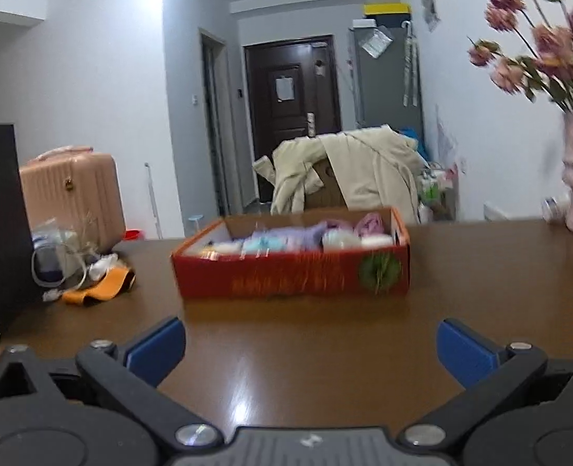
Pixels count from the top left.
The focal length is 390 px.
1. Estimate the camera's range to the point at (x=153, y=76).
Around 2.82 meters
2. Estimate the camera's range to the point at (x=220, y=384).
Around 0.35 meters
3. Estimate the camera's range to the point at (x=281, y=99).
Around 4.89 meters
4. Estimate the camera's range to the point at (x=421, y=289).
Around 0.50 meters
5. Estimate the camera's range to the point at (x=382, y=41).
Around 2.87 meters
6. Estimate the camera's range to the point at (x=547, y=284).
Around 0.44 meters
